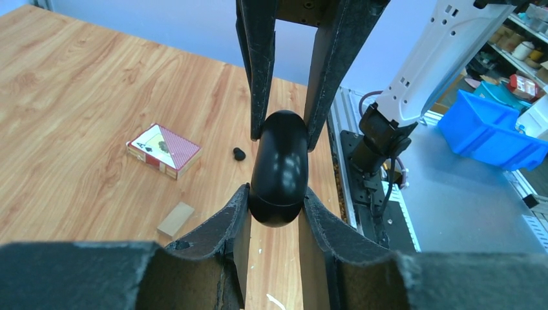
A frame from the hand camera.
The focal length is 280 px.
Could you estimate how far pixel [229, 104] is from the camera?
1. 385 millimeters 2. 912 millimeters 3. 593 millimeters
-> 3
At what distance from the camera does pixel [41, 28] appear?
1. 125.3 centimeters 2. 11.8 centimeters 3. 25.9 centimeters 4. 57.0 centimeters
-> 4
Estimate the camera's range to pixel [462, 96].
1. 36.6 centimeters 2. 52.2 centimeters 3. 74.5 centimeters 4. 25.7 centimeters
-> 3
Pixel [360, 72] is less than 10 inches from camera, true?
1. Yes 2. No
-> 2
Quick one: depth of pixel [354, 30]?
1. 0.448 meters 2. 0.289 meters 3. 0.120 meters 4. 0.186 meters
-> 3
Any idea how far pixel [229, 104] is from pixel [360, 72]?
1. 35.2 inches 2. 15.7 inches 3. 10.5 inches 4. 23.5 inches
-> 2
